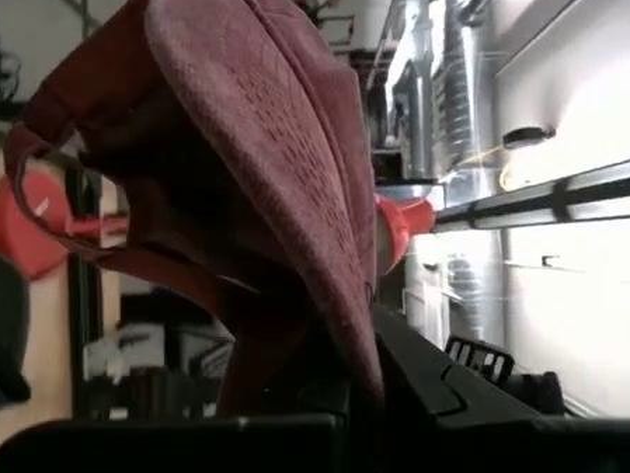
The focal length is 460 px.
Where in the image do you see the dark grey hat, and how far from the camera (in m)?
This image doesn't seem to have a dark grey hat in it.
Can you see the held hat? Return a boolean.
True
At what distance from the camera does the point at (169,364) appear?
1.06 metres
